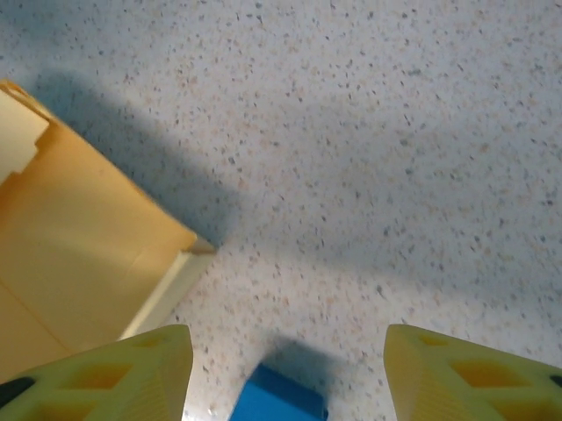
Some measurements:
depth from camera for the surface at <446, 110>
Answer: 19.7 cm
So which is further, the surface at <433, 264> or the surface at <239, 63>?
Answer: the surface at <239, 63>
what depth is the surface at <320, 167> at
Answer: 20.0 cm
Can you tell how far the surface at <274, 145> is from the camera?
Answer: 20.5 cm
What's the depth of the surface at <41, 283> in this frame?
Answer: 20.5 cm
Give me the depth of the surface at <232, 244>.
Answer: 19.8 cm
